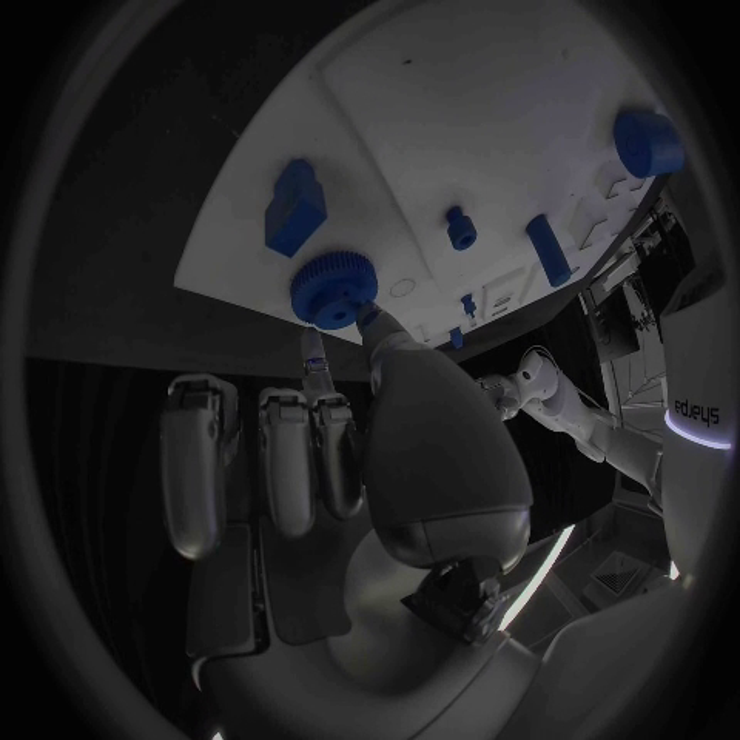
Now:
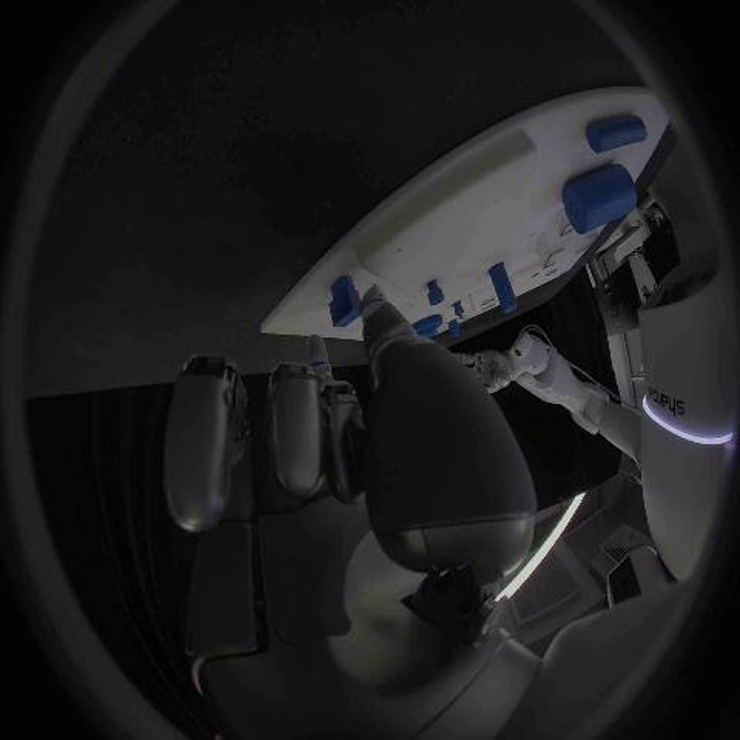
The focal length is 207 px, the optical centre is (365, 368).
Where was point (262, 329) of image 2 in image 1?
[185, 281]
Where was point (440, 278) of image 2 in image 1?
[468, 212]
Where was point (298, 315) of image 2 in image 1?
[236, 260]
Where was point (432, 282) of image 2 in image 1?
[457, 215]
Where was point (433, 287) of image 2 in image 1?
[460, 221]
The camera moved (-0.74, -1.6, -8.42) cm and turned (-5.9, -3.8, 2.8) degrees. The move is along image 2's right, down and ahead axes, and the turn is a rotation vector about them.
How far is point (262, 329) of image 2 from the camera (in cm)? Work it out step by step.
In image 1: (185, 281)
Lens distortion: too large to triangulate
Depth ≈ 17.6 cm
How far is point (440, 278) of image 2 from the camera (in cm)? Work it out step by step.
In image 1: (468, 212)
Lens distortion: too large to triangulate
Depth ≈ 16.2 cm
